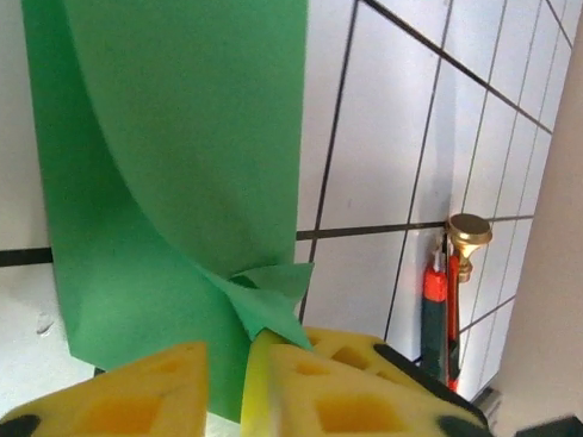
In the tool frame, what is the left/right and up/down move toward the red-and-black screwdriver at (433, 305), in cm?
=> 13.4 right / 13.3 down
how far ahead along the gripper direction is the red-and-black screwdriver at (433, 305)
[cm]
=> 17.9
